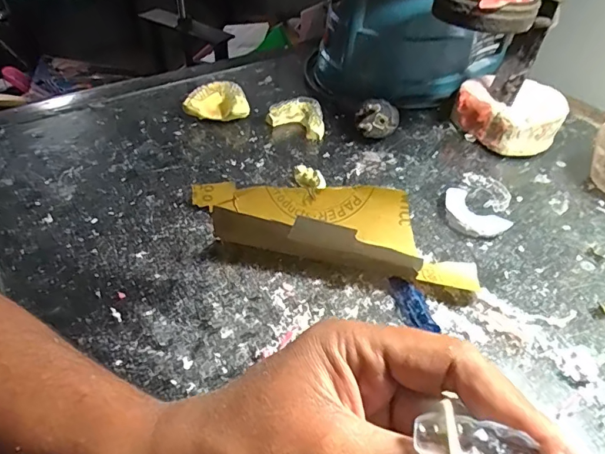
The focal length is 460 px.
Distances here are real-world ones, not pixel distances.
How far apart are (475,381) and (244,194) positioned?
0.240m

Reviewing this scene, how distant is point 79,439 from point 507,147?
0.413m

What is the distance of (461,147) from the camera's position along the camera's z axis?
17.85 inches

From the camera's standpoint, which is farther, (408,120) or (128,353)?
(408,120)

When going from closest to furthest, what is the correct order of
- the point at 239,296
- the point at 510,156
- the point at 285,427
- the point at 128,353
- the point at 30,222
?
the point at 285,427 < the point at 128,353 < the point at 239,296 < the point at 30,222 < the point at 510,156

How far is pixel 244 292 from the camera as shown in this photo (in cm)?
30.9

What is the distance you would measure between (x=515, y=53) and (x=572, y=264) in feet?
0.647

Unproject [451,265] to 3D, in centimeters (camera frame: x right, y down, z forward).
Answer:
(10.5, 2.7, 33.6)

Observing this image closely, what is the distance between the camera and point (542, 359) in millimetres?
288

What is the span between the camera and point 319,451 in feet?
0.471

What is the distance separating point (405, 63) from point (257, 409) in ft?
1.331

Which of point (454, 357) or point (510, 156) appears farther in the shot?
point (510, 156)

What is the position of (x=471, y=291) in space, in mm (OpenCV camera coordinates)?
(113, 44, 320)

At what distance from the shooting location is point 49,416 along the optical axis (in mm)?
173

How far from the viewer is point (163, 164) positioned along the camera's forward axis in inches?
16.14

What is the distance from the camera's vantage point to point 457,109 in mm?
464

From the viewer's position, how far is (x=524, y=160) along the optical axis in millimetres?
444

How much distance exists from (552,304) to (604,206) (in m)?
0.134

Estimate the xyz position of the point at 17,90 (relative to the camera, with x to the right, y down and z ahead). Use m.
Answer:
(-0.538, -0.259, 0.832)

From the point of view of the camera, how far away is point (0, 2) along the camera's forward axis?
93.3 centimetres

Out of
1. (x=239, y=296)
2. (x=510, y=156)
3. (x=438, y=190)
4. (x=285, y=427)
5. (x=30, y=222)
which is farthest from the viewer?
(x=510, y=156)

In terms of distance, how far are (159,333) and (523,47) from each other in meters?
0.384
